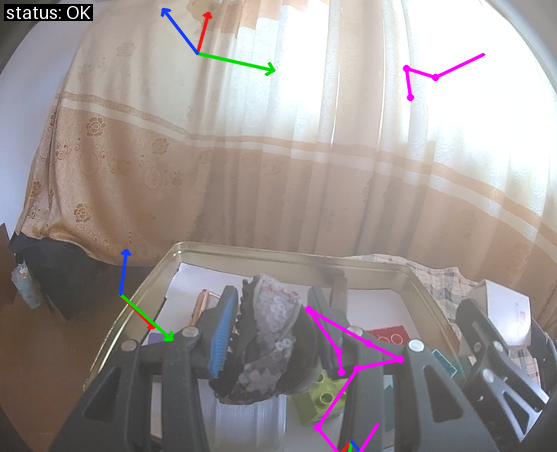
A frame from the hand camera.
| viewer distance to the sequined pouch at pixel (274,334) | 89mm |
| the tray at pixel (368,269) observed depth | 240mm |
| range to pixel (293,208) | 781mm |
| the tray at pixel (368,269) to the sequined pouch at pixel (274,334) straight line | 191mm |
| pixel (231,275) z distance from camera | 242mm |
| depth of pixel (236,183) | 1047mm |
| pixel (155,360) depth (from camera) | 63mm |
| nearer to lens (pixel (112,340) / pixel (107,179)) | pixel (112,340) |
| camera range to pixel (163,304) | 195mm |
